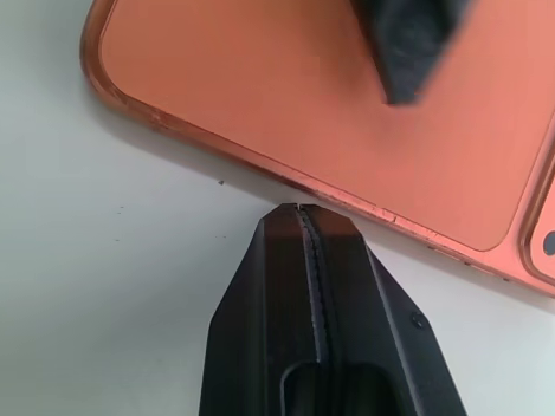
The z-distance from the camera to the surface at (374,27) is 3.4 inches.
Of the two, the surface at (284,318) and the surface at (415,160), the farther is the surface at (415,160).
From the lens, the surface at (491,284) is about 5.4 inches away.
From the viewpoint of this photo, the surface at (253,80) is 3.5 inches away.
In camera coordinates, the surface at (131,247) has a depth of 3.6 inches.
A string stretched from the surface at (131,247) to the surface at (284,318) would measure 1.7 inches.
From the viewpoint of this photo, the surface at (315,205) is 3.9 inches away.
